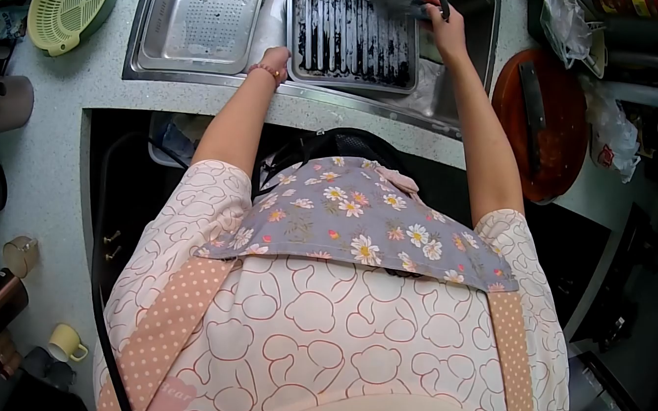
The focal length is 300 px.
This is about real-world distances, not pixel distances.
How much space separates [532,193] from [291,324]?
0.748m

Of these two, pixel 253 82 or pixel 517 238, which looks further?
pixel 253 82

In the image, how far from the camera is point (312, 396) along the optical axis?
141 millimetres

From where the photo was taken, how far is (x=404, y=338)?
0.575 feet

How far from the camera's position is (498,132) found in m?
0.368

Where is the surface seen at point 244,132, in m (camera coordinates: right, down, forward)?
(-0.108, -0.096, 0.374)

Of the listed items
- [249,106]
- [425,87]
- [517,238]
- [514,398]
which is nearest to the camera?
[514,398]

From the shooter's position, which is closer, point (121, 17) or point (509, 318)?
point (509, 318)

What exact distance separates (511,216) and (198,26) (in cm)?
70.1

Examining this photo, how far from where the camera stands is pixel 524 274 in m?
0.266

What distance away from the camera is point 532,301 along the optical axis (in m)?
0.237

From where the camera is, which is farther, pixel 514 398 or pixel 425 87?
pixel 425 87

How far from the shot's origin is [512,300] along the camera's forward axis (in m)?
0.194

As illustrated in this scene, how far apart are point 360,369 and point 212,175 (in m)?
0.239

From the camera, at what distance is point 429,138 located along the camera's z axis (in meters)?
0.611

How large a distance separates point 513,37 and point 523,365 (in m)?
0.730

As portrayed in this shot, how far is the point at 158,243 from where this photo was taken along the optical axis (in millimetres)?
205

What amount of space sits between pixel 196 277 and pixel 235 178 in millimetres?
173

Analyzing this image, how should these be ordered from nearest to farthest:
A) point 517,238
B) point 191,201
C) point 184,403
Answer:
1. point 184,403
2. point 191,201
3. point 517,238

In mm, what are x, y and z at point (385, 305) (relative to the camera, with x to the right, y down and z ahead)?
(38, 66, 190)

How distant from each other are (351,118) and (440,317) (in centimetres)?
45.8

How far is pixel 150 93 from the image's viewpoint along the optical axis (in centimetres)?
48.0

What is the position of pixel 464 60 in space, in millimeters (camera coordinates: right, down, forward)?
(214, -230, 400)
